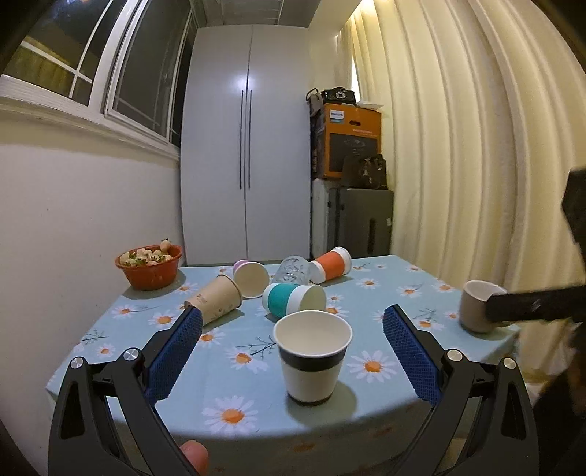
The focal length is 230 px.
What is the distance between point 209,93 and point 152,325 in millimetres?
1749

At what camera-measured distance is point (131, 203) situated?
86.8 cm

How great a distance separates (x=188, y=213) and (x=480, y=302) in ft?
5.79

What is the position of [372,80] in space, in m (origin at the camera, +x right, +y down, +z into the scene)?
(0.625, -1.312, 1.371)

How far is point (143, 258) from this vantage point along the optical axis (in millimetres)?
414

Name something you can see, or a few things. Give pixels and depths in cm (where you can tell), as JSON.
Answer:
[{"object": "teal cup", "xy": [293, 298], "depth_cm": 33.3}, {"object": "orange cup", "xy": [332, 264], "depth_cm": 51.4}, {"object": "kraft cup", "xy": [216, 298], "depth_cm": 35.1}, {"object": "pink-rimmed cup", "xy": [251, 278], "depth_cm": 44.7}, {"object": "clear glass", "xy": [293, 271]}, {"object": "black band", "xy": [311, 357]}]

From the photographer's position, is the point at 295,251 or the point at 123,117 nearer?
the point at 123,117

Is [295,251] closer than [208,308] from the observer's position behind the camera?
No

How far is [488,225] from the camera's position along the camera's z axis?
669mm

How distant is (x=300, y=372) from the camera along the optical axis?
182 millimetres

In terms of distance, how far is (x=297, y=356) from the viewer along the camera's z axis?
0.17 meters

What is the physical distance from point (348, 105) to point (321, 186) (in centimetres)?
63.5

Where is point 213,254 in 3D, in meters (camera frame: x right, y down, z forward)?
(-0.635, 0.075, 1.712)

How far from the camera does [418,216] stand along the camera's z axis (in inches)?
45.33

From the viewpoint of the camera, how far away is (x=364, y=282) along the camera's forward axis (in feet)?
1.72

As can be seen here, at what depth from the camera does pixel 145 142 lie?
909 millimetres

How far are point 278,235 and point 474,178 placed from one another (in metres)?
1.41

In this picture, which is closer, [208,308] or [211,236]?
[208,308]
